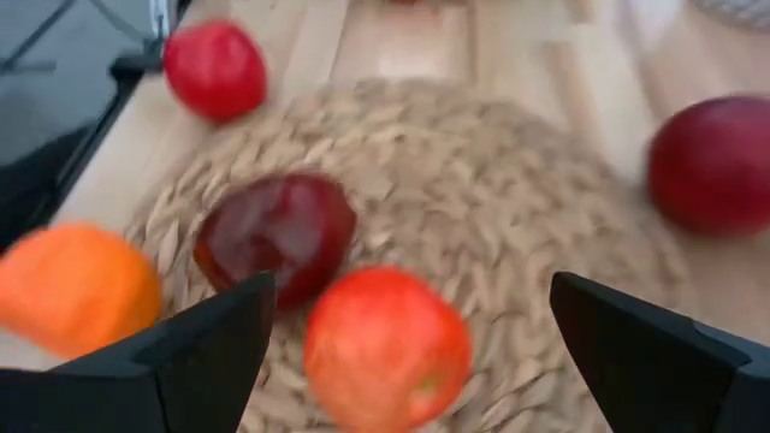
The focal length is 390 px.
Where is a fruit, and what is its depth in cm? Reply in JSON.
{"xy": [389, 337], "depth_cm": 15.2}
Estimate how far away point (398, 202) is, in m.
0.273
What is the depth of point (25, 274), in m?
0.178
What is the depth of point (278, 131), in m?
0.320
